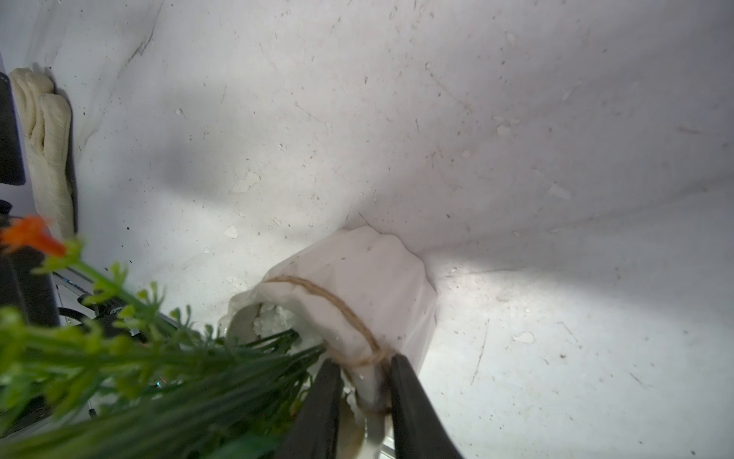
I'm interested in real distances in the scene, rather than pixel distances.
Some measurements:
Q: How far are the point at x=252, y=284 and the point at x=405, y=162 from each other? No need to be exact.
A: 0.17 m
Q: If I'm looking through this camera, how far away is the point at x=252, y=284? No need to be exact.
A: 0.23 m
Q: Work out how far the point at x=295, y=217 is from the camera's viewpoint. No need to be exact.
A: 0.19 m
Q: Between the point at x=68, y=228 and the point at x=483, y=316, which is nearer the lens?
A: the point at x=483, y=316
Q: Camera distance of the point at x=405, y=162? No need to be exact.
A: 0.15 m
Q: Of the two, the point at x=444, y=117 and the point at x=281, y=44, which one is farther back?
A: the point at x=281, y=44
